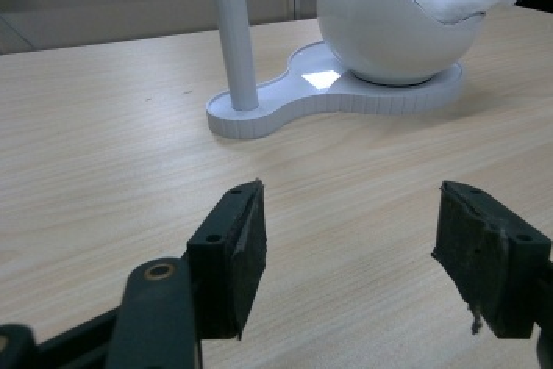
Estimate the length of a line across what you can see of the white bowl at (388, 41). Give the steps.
Real size: about 11.3 cm
Edge pixels: (324, 39), (472, 39)
Apparent size = 472 - 324 = 148 px
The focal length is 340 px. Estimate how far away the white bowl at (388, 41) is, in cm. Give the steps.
Depth = focal length * real size / apparent size = 340 * 11.3 / 148 = 26.0 cm
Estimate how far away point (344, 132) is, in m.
0.249
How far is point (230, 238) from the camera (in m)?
0.072
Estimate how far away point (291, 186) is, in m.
0.197
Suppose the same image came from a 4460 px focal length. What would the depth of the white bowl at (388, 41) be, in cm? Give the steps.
Depth = focal length * real size / apparent size = 4460 * 11.3 / 148 = 340.5 cm
